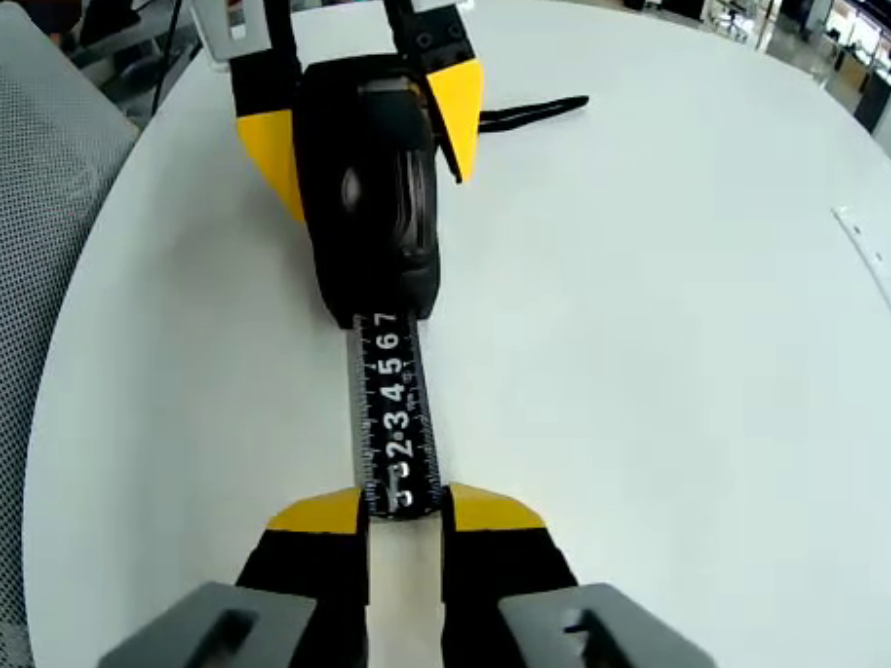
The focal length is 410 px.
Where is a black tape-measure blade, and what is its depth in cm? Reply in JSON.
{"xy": [398, 472], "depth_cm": 11.7}
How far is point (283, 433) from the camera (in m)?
0.137
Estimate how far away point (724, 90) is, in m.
0.315
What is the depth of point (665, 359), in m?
0.147
